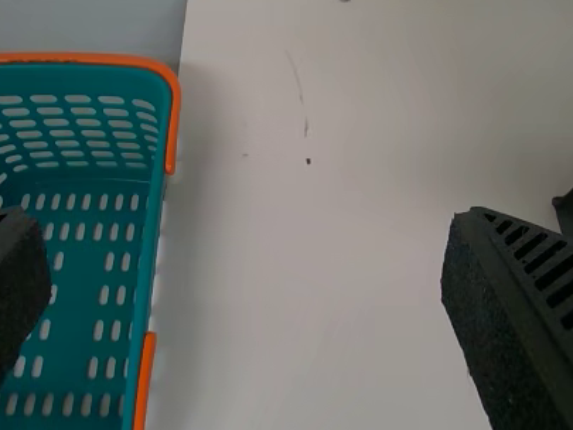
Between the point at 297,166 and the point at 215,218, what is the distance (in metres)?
0.088

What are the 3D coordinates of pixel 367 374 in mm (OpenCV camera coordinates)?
(61, 120, 428)

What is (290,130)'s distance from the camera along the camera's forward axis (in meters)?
0.512

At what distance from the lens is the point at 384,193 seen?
0.488 m

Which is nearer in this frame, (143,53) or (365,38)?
(365,38)

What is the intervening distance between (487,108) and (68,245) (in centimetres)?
46.0

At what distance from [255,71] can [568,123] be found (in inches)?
12.03

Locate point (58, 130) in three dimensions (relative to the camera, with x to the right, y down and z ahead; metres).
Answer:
(-0.239, -0.088, 0.570)

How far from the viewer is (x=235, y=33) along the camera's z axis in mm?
556

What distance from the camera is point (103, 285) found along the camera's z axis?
0.574 meters

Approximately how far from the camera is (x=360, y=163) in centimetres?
50.0

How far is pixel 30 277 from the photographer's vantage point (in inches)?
4.18

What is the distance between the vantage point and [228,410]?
416 mm

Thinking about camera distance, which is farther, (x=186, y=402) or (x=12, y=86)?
(x=12, y=86)

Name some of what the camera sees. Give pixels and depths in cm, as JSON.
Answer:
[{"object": "teal basket", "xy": [30, 60], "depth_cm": 48.9}]

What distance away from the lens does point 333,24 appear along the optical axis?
0.563m

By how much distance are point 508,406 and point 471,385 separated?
0.369m
